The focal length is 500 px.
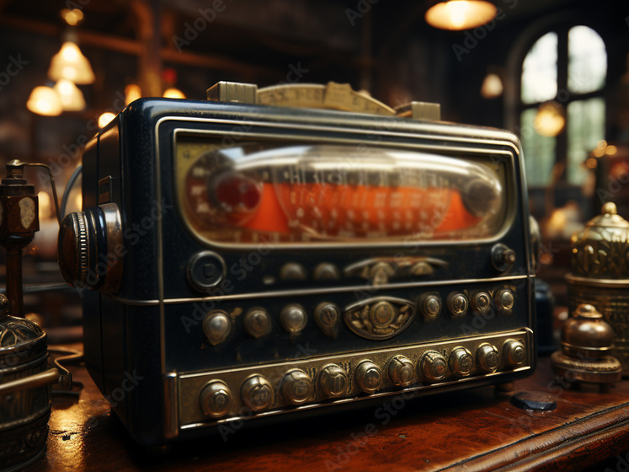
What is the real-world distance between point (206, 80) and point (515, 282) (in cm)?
743

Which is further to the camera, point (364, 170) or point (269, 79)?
point (269, 79)

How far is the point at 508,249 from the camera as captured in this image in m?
0.86

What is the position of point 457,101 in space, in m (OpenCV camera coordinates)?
(2.56, -2.40, 8.93)

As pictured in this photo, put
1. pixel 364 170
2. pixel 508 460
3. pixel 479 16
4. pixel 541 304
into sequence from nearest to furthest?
pixel 508 460, pixel 364 170, pixel 541 304, pixel 479 16

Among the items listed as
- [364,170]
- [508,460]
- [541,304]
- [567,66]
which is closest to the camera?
[508,460]

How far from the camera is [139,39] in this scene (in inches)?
182

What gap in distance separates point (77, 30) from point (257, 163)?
6.74m

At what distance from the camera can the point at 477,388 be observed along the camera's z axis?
0.90m

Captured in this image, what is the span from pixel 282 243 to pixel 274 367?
0.17 meters

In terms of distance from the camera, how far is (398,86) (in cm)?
611

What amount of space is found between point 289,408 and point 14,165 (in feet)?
1.93

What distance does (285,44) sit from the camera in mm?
5758

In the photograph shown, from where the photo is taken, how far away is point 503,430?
2.43 ft

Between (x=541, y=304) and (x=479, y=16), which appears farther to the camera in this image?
(x=479, y=16)

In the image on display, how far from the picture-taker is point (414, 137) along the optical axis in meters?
0.82

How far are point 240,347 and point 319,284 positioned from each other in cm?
14

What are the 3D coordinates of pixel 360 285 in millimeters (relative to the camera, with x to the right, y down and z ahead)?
(70, 75, 756)

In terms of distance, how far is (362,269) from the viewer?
0.76 m

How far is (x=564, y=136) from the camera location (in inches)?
312

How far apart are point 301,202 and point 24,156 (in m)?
6.73

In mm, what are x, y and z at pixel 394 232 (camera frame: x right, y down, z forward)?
(127, -6, 792)

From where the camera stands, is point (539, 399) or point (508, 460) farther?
point (539, 399)
